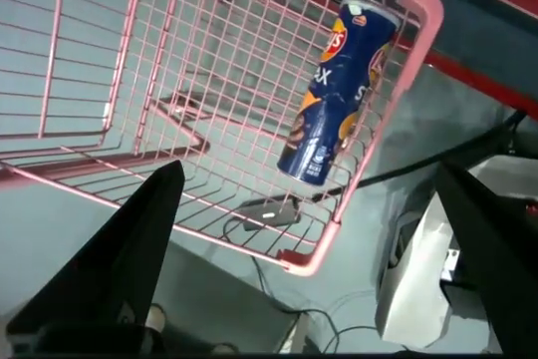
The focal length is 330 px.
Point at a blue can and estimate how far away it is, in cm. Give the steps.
Position in the image: (365, 28)
Edges: (311, 81), (361, 101)
Span in pixels = √((361 - 311)² + (101 - 81)²) = 54 px
Actual span ≈ 6.2 cm
Depth = focal length × actual span / span in pixels = 330 × 6.2 / 54 = 37.9 cm
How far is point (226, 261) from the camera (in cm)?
123.6
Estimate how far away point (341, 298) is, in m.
1.249
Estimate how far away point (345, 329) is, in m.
1.294
